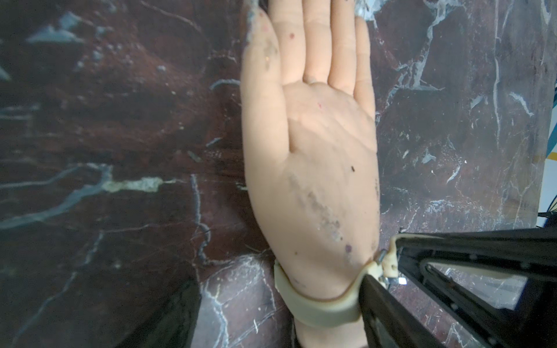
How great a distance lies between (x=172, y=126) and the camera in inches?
3.47

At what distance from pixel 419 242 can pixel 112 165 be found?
0.491 feet

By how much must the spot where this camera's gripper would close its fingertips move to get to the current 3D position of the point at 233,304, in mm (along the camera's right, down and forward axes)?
(-25, 19, 15)

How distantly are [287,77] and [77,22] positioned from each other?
8.1 cm

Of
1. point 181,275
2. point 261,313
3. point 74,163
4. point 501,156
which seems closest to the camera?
point 74,163

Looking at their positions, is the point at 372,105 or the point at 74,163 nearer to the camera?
the point at 74,163

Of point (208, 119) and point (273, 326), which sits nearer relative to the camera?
point (208, 119)

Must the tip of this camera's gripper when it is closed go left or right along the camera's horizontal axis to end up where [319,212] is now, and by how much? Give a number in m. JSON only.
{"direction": "right", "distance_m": 0.017}

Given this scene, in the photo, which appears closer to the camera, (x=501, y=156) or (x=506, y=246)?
(x=506, y=246)

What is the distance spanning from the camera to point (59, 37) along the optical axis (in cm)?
6.9

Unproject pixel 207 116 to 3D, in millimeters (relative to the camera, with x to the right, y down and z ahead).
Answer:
(-34, -26, 95)

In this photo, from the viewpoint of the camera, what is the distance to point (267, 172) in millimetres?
76

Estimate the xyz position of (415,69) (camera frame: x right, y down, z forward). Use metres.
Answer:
(0.119, -0.084, 0.168)

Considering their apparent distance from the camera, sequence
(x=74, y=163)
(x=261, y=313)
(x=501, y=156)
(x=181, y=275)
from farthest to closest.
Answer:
(x=501, y=156) > (x=261, y=313) > (x=181, y=275) > (x=74, y=163)

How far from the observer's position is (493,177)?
0.911ft

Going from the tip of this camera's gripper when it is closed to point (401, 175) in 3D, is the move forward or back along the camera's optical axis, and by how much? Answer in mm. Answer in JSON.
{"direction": "forward", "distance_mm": 79}

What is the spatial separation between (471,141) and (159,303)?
1.105 feet

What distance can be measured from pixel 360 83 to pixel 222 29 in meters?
0.077

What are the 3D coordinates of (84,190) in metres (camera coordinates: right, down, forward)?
(-0.076, 0.006, 0.076)

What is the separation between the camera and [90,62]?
0.242 ft

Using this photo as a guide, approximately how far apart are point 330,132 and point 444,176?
7.80 inches

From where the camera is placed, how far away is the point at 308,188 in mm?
78

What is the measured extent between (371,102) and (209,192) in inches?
3.93

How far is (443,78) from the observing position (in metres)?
0.191

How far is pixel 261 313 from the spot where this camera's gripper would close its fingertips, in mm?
40

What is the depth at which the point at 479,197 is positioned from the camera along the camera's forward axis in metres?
0.261

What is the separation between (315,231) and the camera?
0.079 meters
